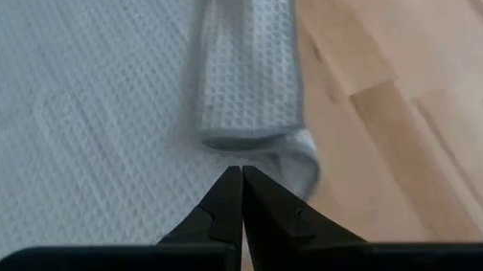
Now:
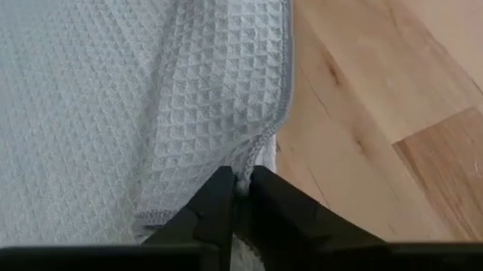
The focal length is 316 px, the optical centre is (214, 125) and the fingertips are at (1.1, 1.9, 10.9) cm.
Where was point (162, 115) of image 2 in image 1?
[209, 68]
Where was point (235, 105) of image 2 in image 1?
[263, 65]
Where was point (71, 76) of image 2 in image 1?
[118, 33]
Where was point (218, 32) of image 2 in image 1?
[246, 16]
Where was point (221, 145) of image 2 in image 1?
[254, 90]
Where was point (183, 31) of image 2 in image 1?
[219, 13]
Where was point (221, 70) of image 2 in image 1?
[250, 42]
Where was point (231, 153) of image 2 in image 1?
[261, 96]
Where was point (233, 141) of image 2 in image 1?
[262, 87]
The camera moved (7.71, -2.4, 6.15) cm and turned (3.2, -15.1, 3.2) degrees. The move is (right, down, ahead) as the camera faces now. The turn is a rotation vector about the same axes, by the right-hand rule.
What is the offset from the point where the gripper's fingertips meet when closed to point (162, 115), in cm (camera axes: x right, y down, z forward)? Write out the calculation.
Match in image 1: (209, 68)
Lens distortion: small
Without the rotation = (209, 68) rotated by (-3.2, 15.1, -3.2) degrees = (291, 83)
Shift in x = 291 - 162 = 129 px
Pixels from centre = 291 - 214 = 77 px
Depth = (focal length * move right - pixels from centre * move ahead) / shift = (316 * 7.71 - 77 * 6.15) / 129 = (2436.36 - 473.55) / 129 = 1962.81 / 129 = 15.2 cm
Right of the camera = (x - centre x) * depth / focal length = (162 - 214) * 15.2 / 316 = -2.5 cm
Down from the camera = (y - centre y) * depth / focal length = (115 - 125) * 15.2 / 316 = -0.5 cm
From the fingertips = (right, down, depth) - fingertips = (-2.5, -0.5, 15.2) - (1.1, 1.9, 10.9) = (-3.6, -2.4, 4.3) cm
Is that point where the fingertips would close? no
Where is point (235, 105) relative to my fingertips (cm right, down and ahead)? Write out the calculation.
Match in image 1: (263, 65)
Lens distortion: small
Without the rotation = (263, 65) rotated by (-3.2, 15.1, -3.2) degrees = (350, 74)
Shift in x = 350 - 235 = 115 px
Pixels from centre = 350 - 214 = 136 px
Depth = (focal length * move right - pixels from centre * move ahead) / shift = (316 * 7.71 - 136 * 6.15) / 115 = (2436.36 - 836.4) / 115 = 1599.96 / 115 = 13.9 cm
Right of the camera = (x - centre x) * depth / focal length = (235 - 214) * 13.9 / 316 = 0.9 cm
Down from the camera = (y - centre y) * depth / focal length = (105 - 125) * 13.9 / 316 = -0.9 cm
From the fingertips = (right, down, depth) - fingertips = (0.9, -0.9, 13.9) - (1.1, 1.9, 10.9) = (-0.2, -2.8, 3.0) cm
Is that point where the fingertips would close? no
